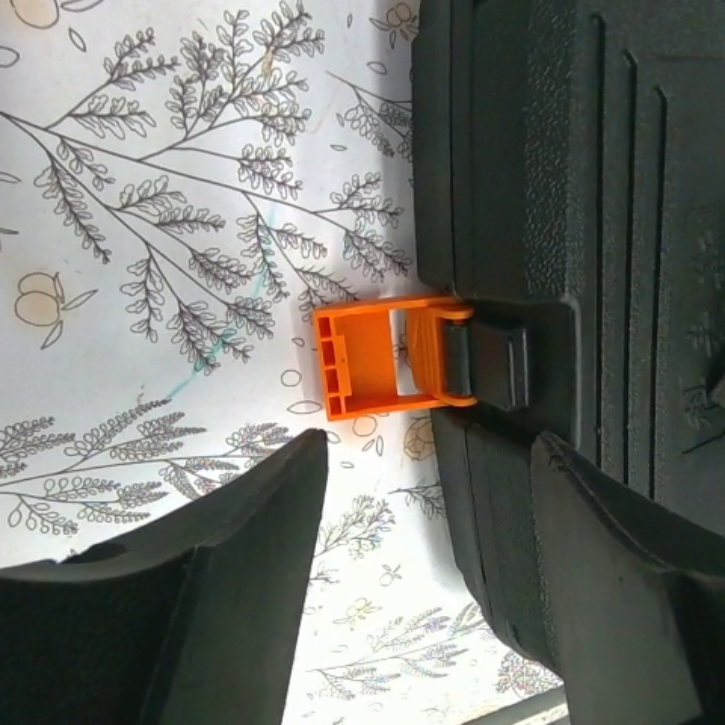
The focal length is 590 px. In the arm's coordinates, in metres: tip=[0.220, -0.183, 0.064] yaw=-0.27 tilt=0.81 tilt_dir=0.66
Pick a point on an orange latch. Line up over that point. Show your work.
Orange latch: at (352, 331)
Where the gripper would land: (351, 397)
Offset right in the picture ≈ 0.003 m
Offset up in the picture ≈ 0.020 m
Picture right, in the arm's axes = (cos(yaw), sin(yaw)) = (cos(-0.27), sin(-0.27)) = (0.964, -0.267)
Picture up, in the arm's axes = (-sin(yaw), cos(yaw)) = (0.267, 0.964)
Move = offset right × picture right + offset up × picture up = 0.003 × (0.964, -0.267) + 0.020 × (0.267, 0.964) = (0.008, 0.018) m
New position = tip + move = (0.220, -0.183) + (0.008, 0.018) = (0.228, -0.165) m
Distance to move = √(0.008² + 0.018²) = 0.01970 m
Lined up before moving (within 0.02 m)? 0.01970 < 0.02, so yes
